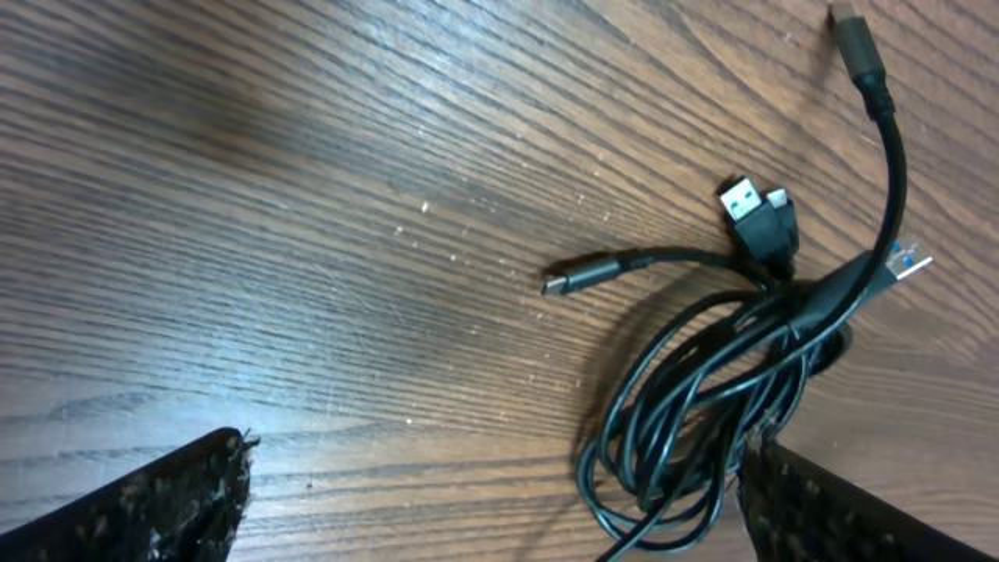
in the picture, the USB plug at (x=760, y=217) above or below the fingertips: above
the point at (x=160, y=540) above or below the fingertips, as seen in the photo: below
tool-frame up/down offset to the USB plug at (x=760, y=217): 0.7 cm up
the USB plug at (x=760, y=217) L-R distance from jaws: 10.3 cm right
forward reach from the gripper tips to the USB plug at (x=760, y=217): 11.9 cm
